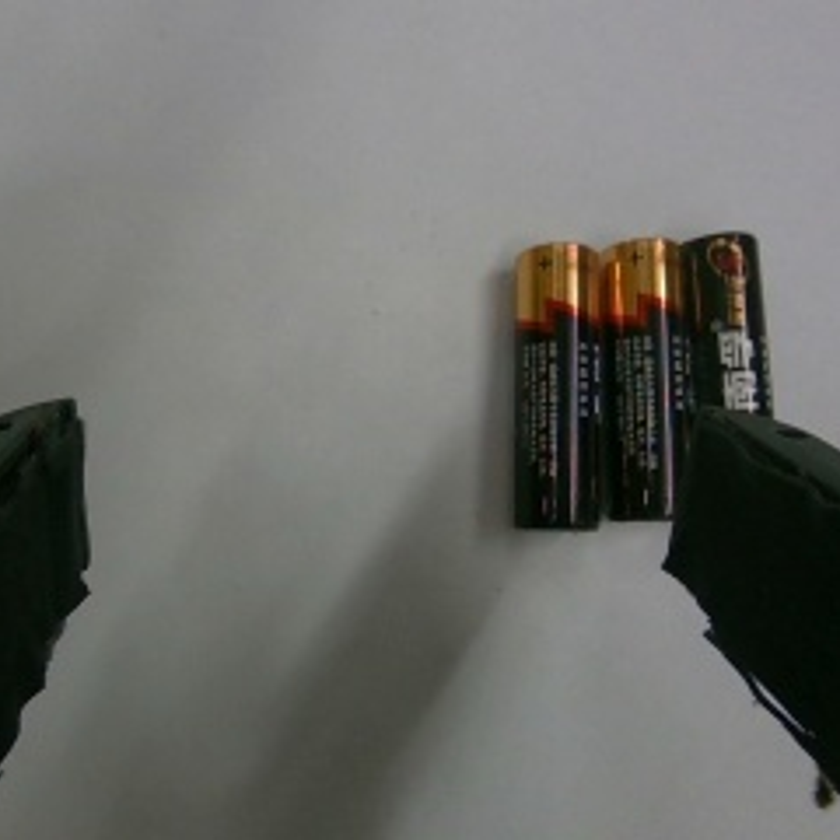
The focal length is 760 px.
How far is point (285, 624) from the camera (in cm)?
13.0
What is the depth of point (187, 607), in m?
0.129
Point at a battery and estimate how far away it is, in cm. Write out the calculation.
Location: (554, 460)
Endpoints: (558, 243), (558, 526)
Apparent size = 526 - 243 = 283 px
True size ≈ 4.9 cm
Depth = focal length · true size / apparent size = 760 · 4.9 / 283 = 13.2 cm
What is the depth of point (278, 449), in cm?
13.4
